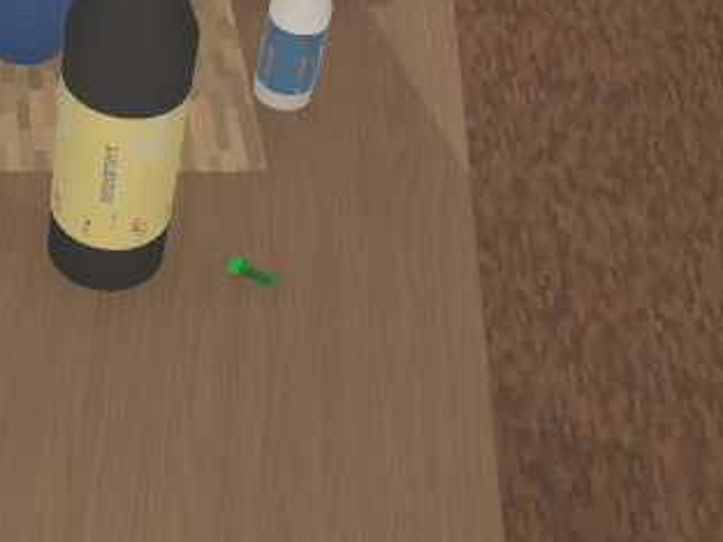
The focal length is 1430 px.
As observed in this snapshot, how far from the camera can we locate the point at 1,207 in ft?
3.051

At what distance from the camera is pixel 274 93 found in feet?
3.419

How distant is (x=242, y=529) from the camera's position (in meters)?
0.809

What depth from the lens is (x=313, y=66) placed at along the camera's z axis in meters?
1.032

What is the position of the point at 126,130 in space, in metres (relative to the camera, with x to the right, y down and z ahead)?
(-0.133, -0.080, 0.800)

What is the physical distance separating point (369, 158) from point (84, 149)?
0.277 meters

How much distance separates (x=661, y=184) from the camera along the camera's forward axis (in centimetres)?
209.9

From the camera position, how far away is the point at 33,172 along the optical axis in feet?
3.140

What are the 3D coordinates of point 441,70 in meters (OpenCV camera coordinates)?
(0.062, -0.157, 1.122)

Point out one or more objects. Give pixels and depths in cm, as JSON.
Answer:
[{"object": "bottle", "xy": [126, 86], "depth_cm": 77.5}]

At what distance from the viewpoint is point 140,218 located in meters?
0.860

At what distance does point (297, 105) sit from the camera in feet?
3.456
